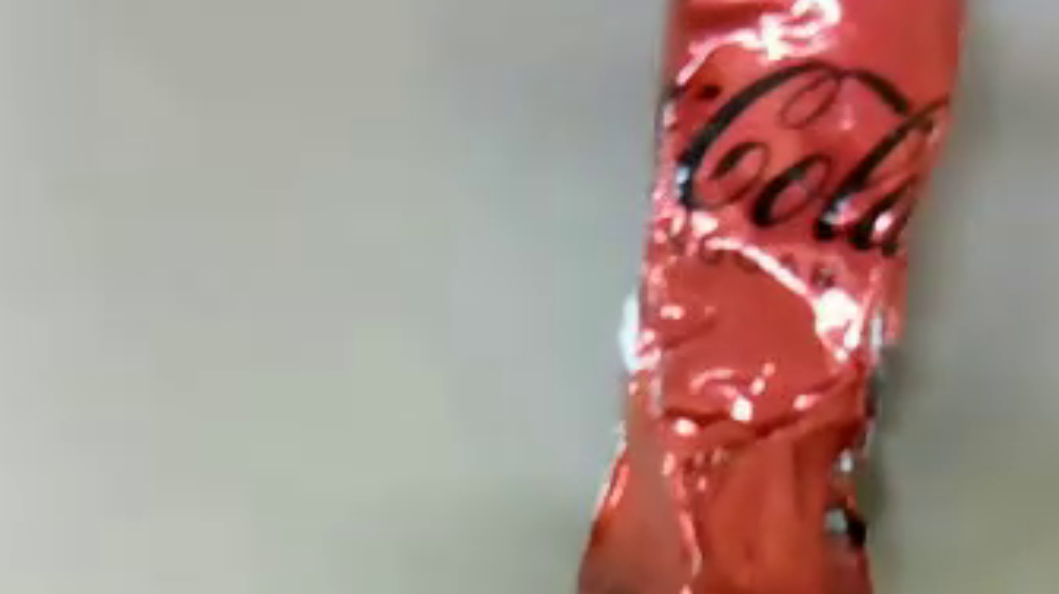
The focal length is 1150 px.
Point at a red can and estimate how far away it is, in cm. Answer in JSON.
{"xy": [817, 17], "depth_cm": 16.2}
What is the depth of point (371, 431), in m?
0.246
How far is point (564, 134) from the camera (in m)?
0.225
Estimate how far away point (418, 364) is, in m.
0.241
